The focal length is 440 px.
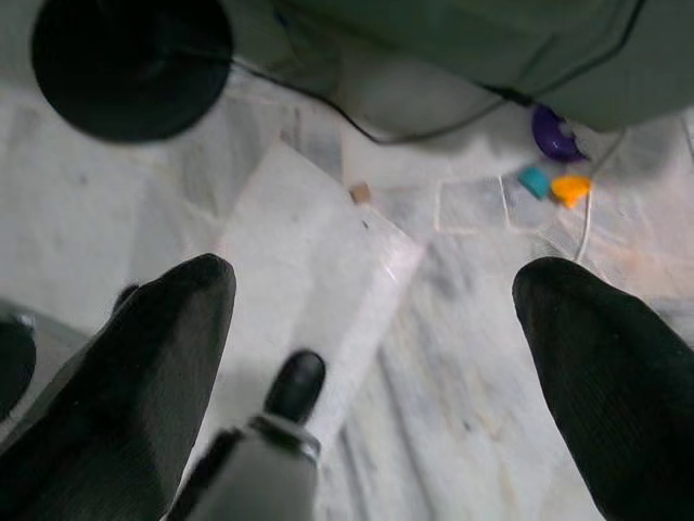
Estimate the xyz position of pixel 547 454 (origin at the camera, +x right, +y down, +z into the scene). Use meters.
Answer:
(0.305, 0.300, 0.661)

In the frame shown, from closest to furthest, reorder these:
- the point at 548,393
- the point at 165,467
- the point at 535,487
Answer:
the point at 165,467, the point at 548,393, the point at 535,487

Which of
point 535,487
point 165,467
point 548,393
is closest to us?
point 165,467

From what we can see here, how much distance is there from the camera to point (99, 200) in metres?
0.68

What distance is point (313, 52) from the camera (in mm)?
711

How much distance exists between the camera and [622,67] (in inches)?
17.65

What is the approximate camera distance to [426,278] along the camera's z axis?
682 mm

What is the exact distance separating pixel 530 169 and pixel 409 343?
335mm

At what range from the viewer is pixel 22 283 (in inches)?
25.93

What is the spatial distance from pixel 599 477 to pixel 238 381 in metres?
0.64

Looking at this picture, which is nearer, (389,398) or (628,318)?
(628,318)

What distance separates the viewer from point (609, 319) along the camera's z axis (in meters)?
0.07

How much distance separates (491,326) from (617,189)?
30.1cm

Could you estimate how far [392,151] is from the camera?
69.9cm

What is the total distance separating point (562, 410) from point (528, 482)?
27.34 inches

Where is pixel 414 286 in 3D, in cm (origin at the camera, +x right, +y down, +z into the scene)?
(10.6, 4.7, 68.0)

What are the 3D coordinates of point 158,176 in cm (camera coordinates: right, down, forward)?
(-29.2, -12.4, 68.3)

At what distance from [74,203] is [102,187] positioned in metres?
0.05

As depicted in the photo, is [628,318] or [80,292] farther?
[80,292]

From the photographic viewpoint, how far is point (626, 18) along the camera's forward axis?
0.38 m

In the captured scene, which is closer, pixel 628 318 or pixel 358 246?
pixel 628 318

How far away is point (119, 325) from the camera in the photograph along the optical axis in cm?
6.8

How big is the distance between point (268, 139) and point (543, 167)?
440 millimetres
